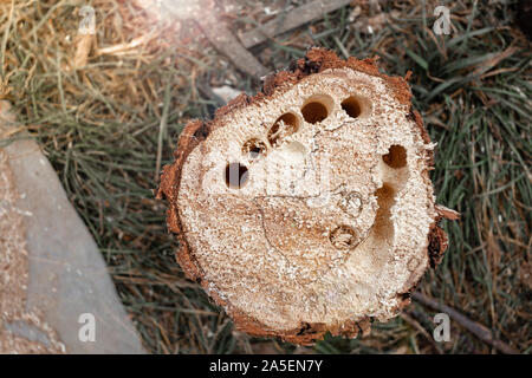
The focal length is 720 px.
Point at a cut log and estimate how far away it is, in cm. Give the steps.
Position in the image: (309, 200)
Endpoints: (235, 323), (384, 75)
Apparent span = sqrt((384 - 235)^2 + (323 - 75)^2) = 289 px
Real span: about 16.2 cm
Distance = focal length * real span / apparent span = 720 * 16.2 / 289 = 40.4 cm
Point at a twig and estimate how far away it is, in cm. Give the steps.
Position in the image: (466, 324)
Endpoints: (413, 293), (518, 353)
Apparent span = sqrt((518 - 413)^2 + (353 - 293)^2) = 121 px
Real span: about 10.0 cm
Distance = focal length * real span / apparent span = 720 * 10.0 / 121 = 59.5 cm
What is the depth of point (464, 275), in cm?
58.7
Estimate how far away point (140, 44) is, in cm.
59.0
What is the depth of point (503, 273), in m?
0.59
